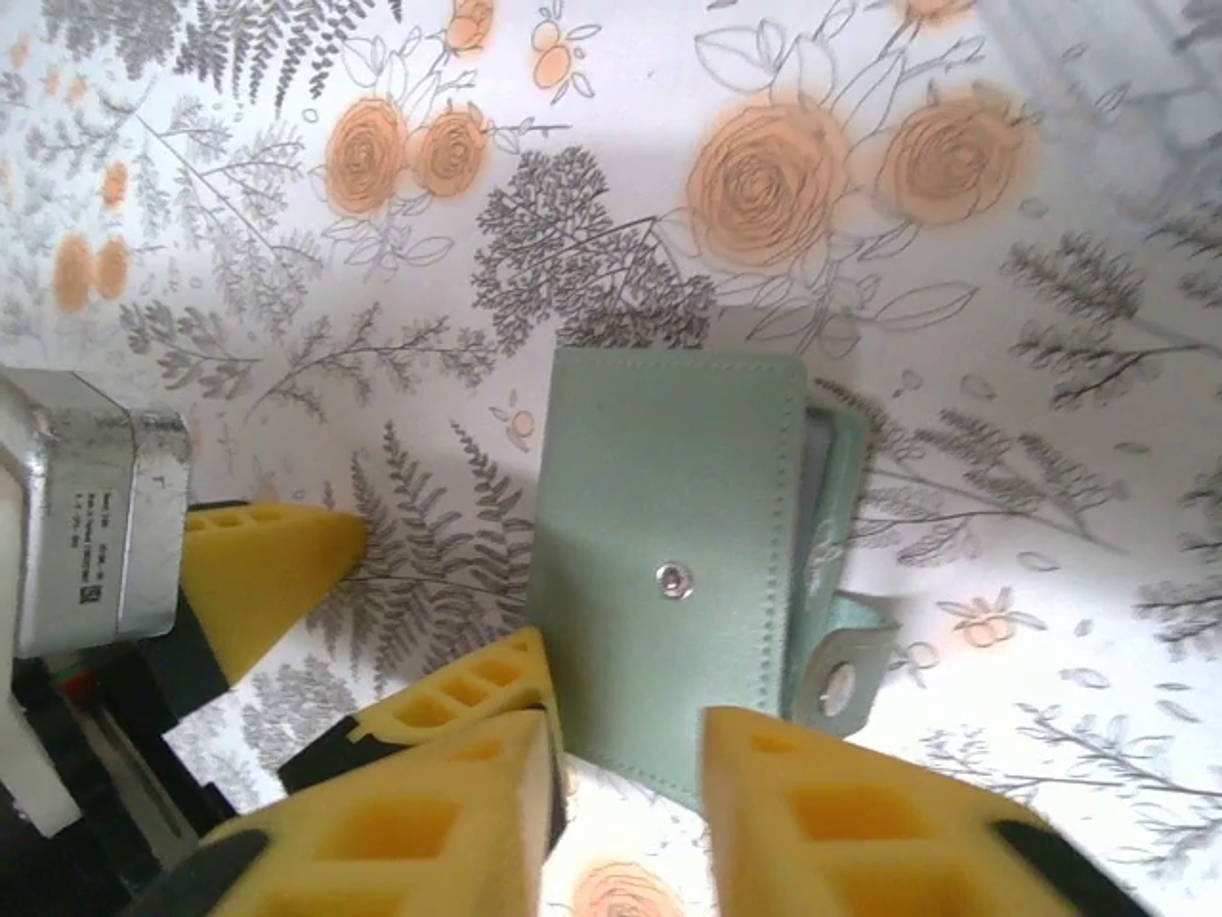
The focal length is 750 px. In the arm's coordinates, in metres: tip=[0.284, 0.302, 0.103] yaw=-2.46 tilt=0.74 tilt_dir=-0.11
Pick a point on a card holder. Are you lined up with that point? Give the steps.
Card holder: pixel (694, 478)
Spot straight below the gripper: (814, 644)
Error right in the image: about -0.025 m
Error up in the image: about 0.036 m
Image right, in the arm's axes = (cos(yaw), sin(yaw)) = (cos(-2.46), sin(-2.46)) = (-0.777, -0.630)
Image up, in the arm's axes = (-sin(yaw), cos(yaw)) = (0.630, -0.777)
Move = error right * image right + error up * image up = -0.025 * (-0.777, -0.630) + 0.036 * (0.630, -0.777) = (0.042, -0.012) m
Target = tip + move = (0.284, 0.302) + (0.042, -0.012) = (0.326, 0.290) m
Distance to move = sqrt(0.042^2 + (-0.012)^2) = 0.044 m
Lined up (within 0.02 m)? 0.044 >= 0.02, so no
